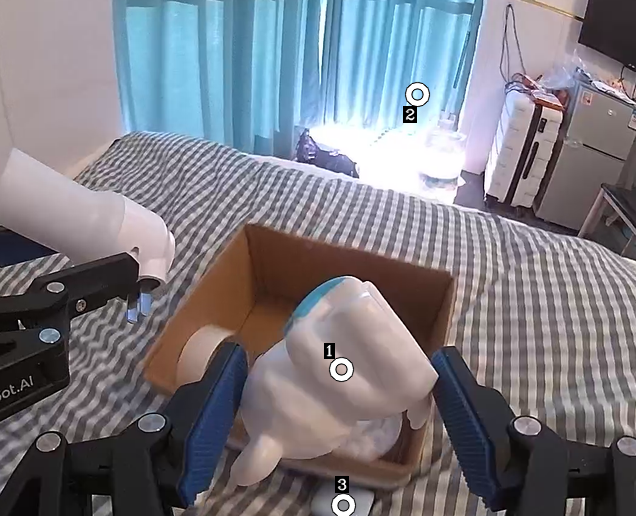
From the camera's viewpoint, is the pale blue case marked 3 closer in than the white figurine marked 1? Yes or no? No
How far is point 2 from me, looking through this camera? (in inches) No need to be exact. 85 inches
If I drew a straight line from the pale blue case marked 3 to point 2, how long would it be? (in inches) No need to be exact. 92 inches
